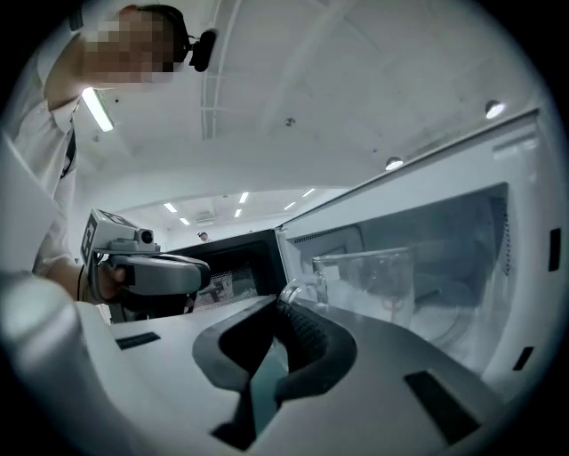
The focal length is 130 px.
range delta the surface at (322, 167) minus the surface at (296, 243) (meters): 2.97
measured depth of the surface at (240, 123) (meters): 2.14
the surface at (308, 132) vs the surface at (179, 134) nearer camera: surface at (179, 134)
camera depth of the surface at (305, 140) (meters): 2.94
the surface at (317, 145) depth (from camera) (meters): 3.10
